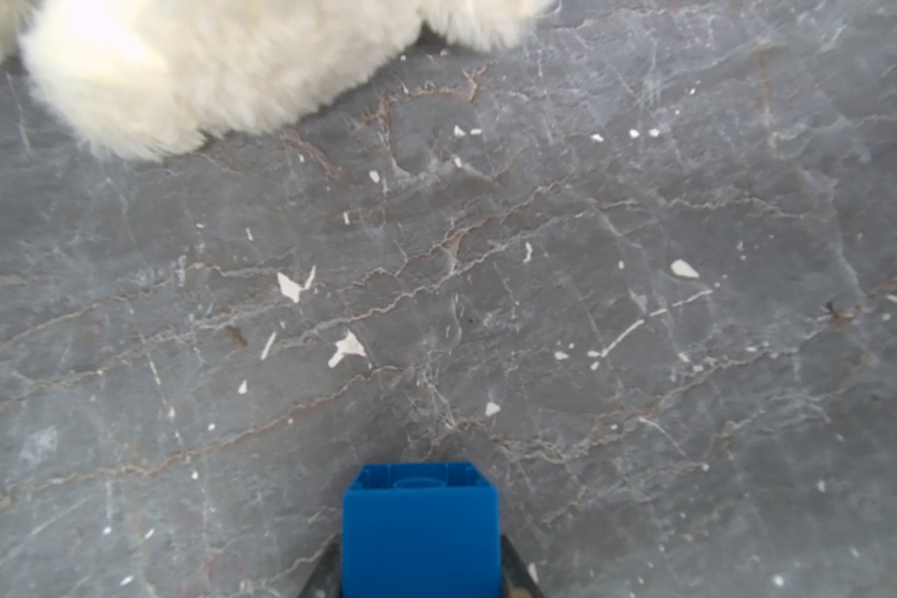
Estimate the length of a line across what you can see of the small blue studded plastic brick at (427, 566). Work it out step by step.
Actual span ≈ 3.1 cm
Endpoints: (342, 566), (501, 566)
Span in the image = 501 - 342 = 159 px
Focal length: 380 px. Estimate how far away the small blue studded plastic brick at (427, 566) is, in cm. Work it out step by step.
Distance = focal length · actual span / span in the image = 380 · 3.1 / 159 = 7.4 cm
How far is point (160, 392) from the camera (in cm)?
10.5
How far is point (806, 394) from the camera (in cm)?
12.1
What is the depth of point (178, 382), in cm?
10.5
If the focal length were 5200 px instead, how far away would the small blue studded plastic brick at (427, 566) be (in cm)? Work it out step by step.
Distance = focal length · actual span / span in the image = 5200 · 3.1 / 159 = 101.4 cm
